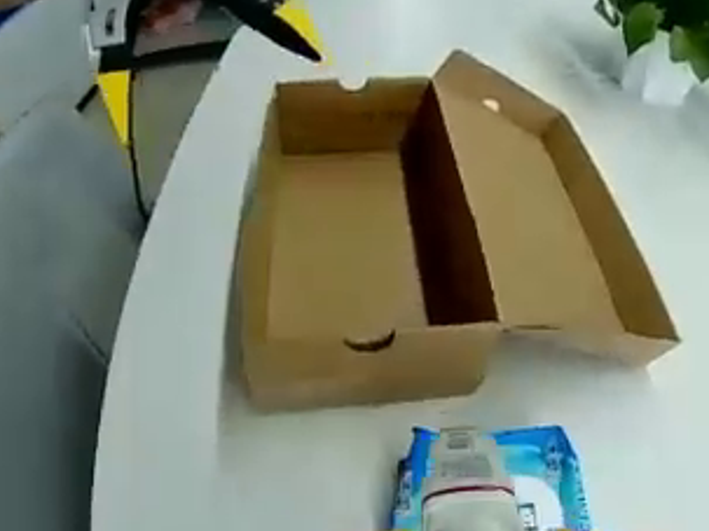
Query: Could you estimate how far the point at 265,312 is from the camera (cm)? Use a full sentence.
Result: The point at 265,312 lies at roughly 38.0 centimetres from the camera.
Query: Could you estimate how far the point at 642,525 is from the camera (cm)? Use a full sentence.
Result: The point at 642,525 lies at roughly 25.7 centimetres from the camera.
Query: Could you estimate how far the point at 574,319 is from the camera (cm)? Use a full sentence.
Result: The point at 574,319 lies at roughly 32.4 centimetres from the camera.
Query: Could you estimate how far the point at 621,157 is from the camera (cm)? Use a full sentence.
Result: The point at 621,157 lies at roughly 52.5 centimetres from the camera.
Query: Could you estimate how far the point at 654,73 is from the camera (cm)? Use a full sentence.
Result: The point at 654,73 lies at roughly 59.0 centimetres from the camera.
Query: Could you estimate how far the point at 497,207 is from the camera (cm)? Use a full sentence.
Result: The point at 497,207 lies at roughly 35.8 centimetres from the camera.
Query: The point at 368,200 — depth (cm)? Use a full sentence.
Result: The photo places the point at 368,200 at a depth of 46.8 centimetres.
